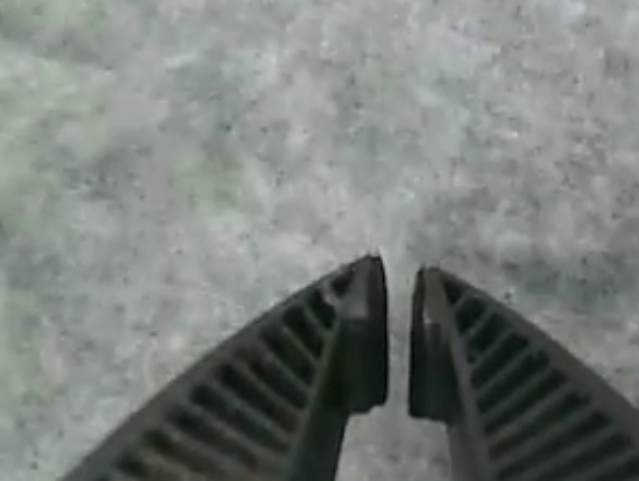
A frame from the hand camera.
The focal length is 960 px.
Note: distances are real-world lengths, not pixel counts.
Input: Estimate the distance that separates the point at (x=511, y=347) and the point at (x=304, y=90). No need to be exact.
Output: The distance is about 6 centimeters.
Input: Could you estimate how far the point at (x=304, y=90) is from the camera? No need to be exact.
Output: Approximately 16 centimeters.
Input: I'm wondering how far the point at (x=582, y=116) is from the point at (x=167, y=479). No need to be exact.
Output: approx 9 centimeters
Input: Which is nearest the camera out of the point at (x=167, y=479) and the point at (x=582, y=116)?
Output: That would be the point at (x=167, y=479).
